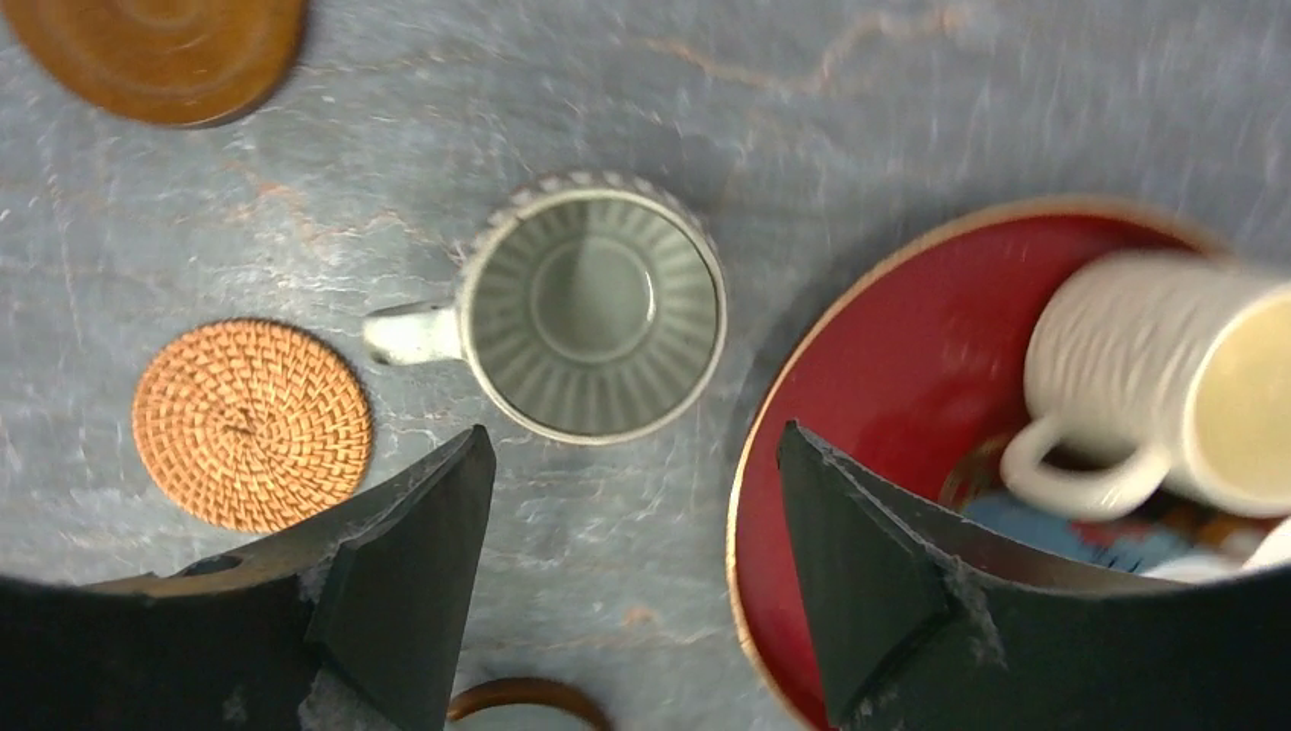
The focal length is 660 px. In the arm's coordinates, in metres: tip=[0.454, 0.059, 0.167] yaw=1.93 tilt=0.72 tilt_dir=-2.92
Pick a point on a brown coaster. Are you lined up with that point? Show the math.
Brown coaster: at (253, 418)
Spot straight below the gripper: (600, 350)
Gap right in the image ≈ -0.152 m
Gap up in the image ≈ -0.029 m
Image right, in the arm's axes = (cos(yaw), sin(yaw)) = (cos(1.93), sin(1.93)) = (-0.352, 0.936)
Image up, in the arm's axes = (-sin(yaw), cos(yaw)) = (-0.936, -0.352)
Move = gap right · image right + gap up · image up = -0.152 · (-0.352, 0.936) + (-0.029) · (-0.936, -0.352) = (0.081, -0.132) m
Goal = tip + move = (0.454, 0.059) + (0.081, -0.132) = (0.535, -0.073) m
Distance to move = √(0.081² + (-0.132)²) = 0.155 m
Lined up (within 0.02 m)? 0.155 ≥ 0.02, so no
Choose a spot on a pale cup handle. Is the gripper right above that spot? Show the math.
Pale cup handle: at (410, 331)
Spot straight below the gripper: (600, 350)
Gap right in the image ≈ -0.066 m
Gap up in the image ≈ 0.016 m
Image right, in the arm's axes = (cos(yaw), sin(yaw)) = (cos(1.93), sin(1.93)) = (-0.352, 0.936)
Image up, in the arm's axes = (-sin(yaw), cos(yaw)) = (-0.936, -0.352)
Move = gap right · image right + gap up · image up = -0.066 · (-0.352, 0.936) + 0.016 · (-0.936, -0.352) = (0.008, -0.067) m
Goal = tip + move = (0.454, 0.059) + (0.008, -0.067) = (0.462, -0.008) m
Distance to move = √(0.008² + (-0.067)²) = 0.067 m
Lined up (within 0.02 m)? 0.067 ≥ 0.02, so no
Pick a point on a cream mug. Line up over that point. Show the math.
Cream mug: at (1159, 351)
Spot straight below the gripper: (600, 350)
Gap right in the image ≈ 0.212 m
Gap up in the image ≈ 0.005 m
Image right, in the arm's axes = (cos(yaw), sin(yaw)) = (cos(1.93), sin(1.93)) = (-0.352, 0.936)
Image up, in the arm's axes = (-sin(yaw), cos(yaw)) = (-0.936, -0.352)
Move = gap right · image right + gap up · image up = 0.212 · (-0.352, 0.936) + 0.005 · (-0.936, -0.352) = (-0.079, 0.197) m
Goal = tip + move = (0.454, 0.059) + (-0.079, 0.197) = (0.375, 0.256) m
Distance to move = √((-0.079)² + 0.197²) = 0.212 m
Lined up before moving (within 0.02 m)? 0.212 ≥ 0.02, so no
